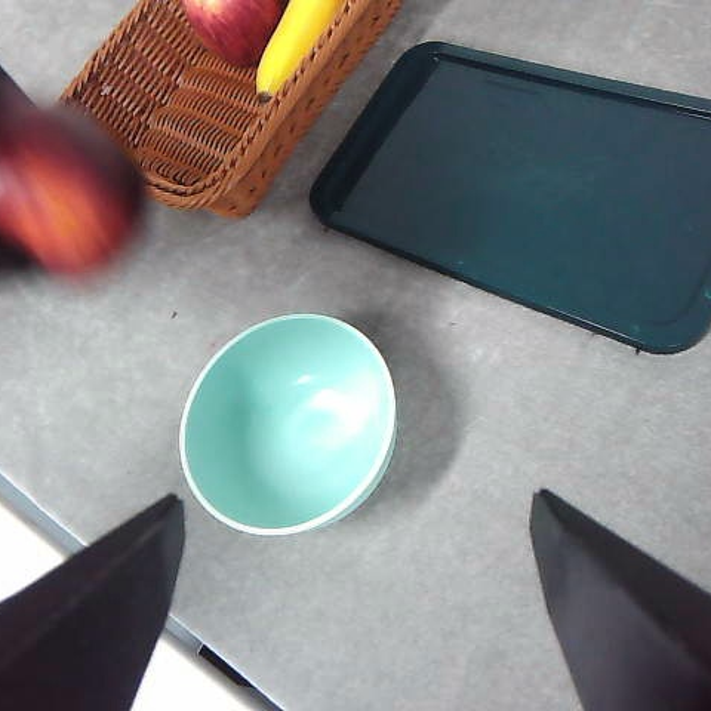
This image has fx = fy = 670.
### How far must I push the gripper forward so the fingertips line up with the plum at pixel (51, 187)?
Around 86 mm to go.

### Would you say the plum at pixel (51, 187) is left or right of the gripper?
The answer is left.

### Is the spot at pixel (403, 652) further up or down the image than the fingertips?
The spot at pixel (403, 652) is further down in the image.

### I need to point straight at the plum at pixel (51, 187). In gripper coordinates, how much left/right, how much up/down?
It's 85 mm left and 48 mm up.

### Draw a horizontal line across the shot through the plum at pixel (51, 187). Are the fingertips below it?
Yes.

